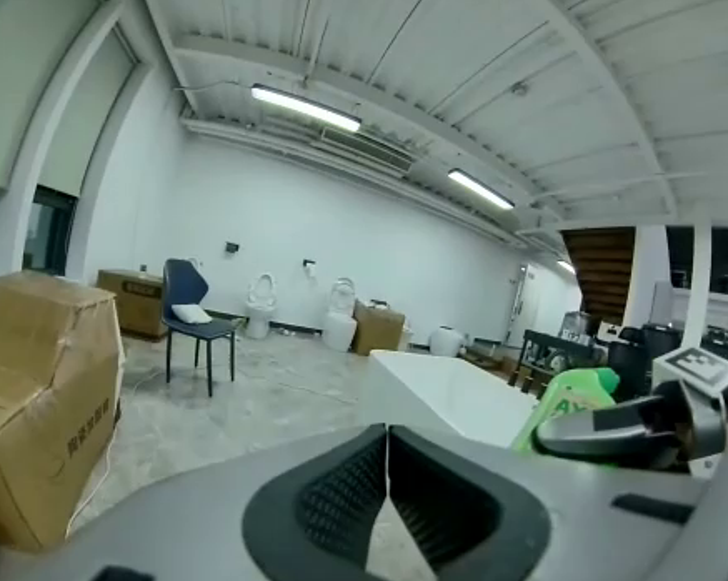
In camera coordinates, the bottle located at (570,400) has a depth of 0.17 m.
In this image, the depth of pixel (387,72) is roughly 2.04 m.
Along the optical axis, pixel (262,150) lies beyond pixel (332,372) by 0.94 m.
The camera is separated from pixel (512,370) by 3.79 m.
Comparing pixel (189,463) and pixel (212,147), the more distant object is pixel (212,147).
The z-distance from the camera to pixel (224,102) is 2.87 m.
